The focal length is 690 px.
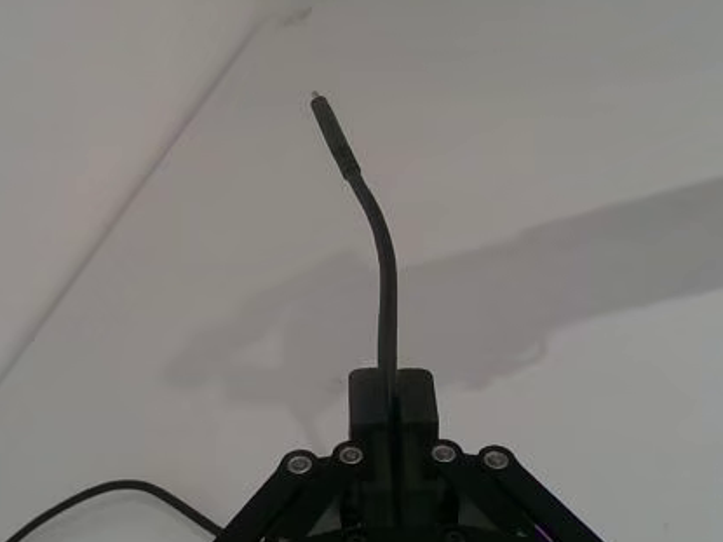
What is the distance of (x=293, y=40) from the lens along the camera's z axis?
75.1 cm

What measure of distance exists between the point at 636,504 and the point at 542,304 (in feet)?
0.402

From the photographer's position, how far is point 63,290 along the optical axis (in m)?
0.531

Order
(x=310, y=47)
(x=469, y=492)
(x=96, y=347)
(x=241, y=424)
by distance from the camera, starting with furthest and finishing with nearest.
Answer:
(x=310, y=47) → (x=96, y=347) → (x=241, y=424) → (x=469, y=492)

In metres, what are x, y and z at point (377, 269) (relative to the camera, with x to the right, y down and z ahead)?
(0.010, -0.001, 0.430)

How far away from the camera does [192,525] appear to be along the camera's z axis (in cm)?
32.5

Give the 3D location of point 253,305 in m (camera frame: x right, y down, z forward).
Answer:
(-0.068, 0.023, 0.437)

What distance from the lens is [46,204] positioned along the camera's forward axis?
1.723ft

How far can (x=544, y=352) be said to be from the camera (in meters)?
0.340

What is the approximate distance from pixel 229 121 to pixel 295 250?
9.11 inches

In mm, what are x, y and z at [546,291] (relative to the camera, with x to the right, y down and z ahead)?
(100, 12, 370)

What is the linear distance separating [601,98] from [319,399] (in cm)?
29.9

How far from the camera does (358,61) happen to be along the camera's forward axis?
66.4 cm

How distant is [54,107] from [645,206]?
435 millimetres

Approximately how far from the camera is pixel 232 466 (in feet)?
1.136

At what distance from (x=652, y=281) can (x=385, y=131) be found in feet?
0.866

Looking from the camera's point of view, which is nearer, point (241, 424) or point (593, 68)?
point (241, 424)

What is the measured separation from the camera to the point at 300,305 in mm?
425

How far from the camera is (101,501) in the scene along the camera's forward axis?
0.352 meters

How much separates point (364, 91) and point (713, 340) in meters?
0.389

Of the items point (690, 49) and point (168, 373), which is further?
point (690, 49)

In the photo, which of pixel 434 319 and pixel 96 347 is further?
pixel 96 347

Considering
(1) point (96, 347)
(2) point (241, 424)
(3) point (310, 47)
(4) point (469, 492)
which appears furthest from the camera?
(3) point (310, 47)
